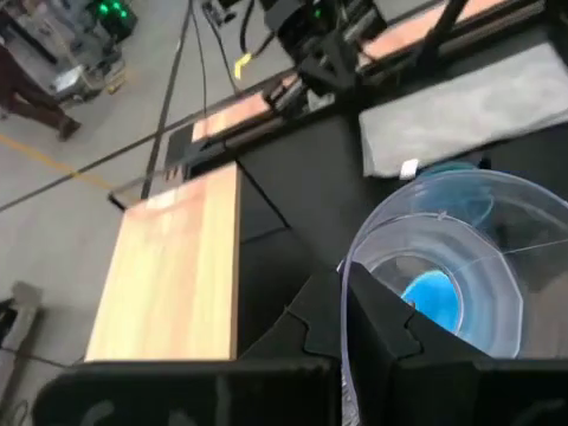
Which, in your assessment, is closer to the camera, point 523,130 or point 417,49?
point 523,130

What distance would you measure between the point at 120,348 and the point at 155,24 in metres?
5.129

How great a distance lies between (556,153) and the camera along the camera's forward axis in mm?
475

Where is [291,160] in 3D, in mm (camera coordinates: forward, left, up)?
(716, -16, 98)

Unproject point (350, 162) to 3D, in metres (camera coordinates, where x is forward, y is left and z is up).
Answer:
(0.642, -0.114, 0.085)

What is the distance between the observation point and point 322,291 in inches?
3.32

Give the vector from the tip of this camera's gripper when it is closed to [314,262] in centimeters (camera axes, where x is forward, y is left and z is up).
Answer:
(45.7, -2.9, -5.3)

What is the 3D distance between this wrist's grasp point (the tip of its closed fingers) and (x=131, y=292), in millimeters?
434

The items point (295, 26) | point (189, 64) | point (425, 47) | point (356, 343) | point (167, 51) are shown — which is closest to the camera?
point (356, 343)

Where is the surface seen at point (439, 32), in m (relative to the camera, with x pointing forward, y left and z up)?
(0.652, -0.272, 0.315)

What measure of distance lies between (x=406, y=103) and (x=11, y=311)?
2.495 meters

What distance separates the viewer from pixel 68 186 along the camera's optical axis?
3.202 metres

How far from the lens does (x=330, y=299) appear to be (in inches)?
3.14

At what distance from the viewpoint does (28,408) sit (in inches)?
75.45

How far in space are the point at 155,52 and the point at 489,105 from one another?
4251mm

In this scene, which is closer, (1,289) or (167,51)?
(1,289)

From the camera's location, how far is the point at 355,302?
0.082m

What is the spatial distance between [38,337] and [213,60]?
2.431m

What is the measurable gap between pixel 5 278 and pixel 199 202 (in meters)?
2.965

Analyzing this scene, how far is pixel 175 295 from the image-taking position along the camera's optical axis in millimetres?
445

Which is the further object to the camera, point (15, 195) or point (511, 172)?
point (15, 195)

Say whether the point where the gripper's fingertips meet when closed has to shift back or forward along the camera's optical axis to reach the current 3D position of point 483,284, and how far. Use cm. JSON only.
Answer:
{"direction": "forward", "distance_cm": 3.4}

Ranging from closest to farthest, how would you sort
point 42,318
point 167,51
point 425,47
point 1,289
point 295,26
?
1. point 295,26
2. point 425,47
3. point 42,318
4. point 1,289
5. point 167,51

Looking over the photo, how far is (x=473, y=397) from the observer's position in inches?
1.44

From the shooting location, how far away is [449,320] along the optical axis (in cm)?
14.5

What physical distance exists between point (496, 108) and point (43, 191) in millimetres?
3661

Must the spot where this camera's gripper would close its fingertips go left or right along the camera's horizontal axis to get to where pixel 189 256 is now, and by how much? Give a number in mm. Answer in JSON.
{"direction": "left", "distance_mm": 130}
